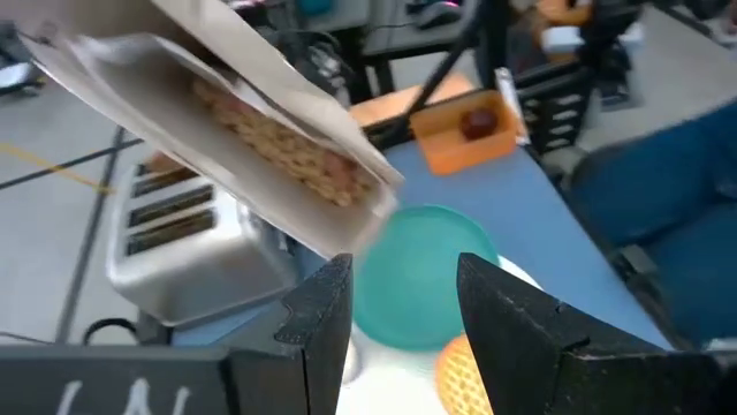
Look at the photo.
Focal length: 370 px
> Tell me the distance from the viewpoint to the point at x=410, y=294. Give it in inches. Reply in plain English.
Looking through the camera, the point at x=410, y=294 is about 24.2 inches away.
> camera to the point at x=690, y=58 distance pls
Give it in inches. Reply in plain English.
Looking through the camera, the point at x=690, y=58 is about 78.1 inches away.
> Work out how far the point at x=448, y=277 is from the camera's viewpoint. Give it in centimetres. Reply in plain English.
The distance between the lens and the point at x=448, y=277 is 61.8 centimetres.
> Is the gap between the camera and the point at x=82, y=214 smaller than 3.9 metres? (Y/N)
Y
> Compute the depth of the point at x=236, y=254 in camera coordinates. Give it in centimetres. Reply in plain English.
The estimated depth of the point at x=236, y=254 from the camera is 54.2 centimetres.
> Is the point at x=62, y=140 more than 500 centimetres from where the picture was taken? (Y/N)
N
